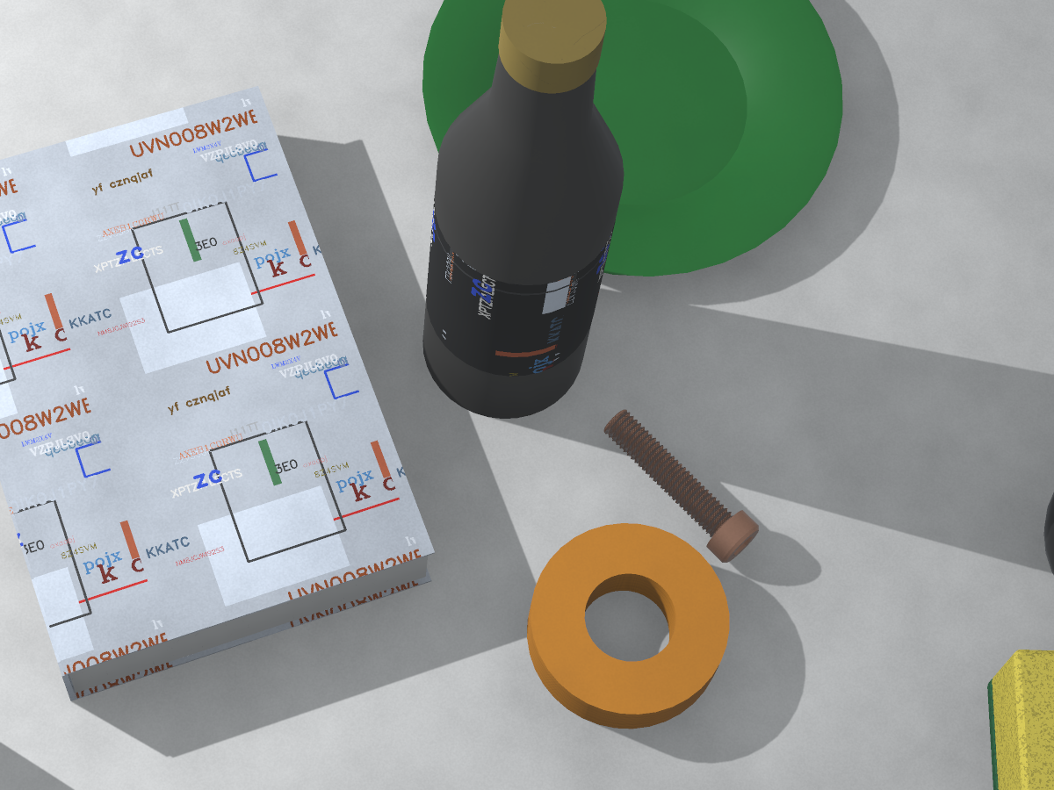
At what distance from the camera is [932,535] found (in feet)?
2.999

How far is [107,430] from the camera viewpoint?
2.865 ft

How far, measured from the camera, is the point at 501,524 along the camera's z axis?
0.904m

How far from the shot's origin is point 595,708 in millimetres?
863

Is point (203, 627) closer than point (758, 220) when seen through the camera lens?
Yes

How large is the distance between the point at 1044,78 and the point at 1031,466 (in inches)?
6.52

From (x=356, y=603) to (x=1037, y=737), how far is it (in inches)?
9.43

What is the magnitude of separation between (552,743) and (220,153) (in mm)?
246

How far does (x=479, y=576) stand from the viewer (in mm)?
896

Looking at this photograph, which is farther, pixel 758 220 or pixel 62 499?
pixel 758 220

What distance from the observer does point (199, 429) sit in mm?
876

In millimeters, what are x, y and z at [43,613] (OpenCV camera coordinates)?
(-163, 74, 847)

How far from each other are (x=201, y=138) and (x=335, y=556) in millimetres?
169

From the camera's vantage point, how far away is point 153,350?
2.907 ft

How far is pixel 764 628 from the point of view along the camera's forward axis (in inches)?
35.27

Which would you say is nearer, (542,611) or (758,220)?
(542,611)

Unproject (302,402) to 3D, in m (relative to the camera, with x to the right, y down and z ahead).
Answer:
(-0.079, 0.003, 0.883)
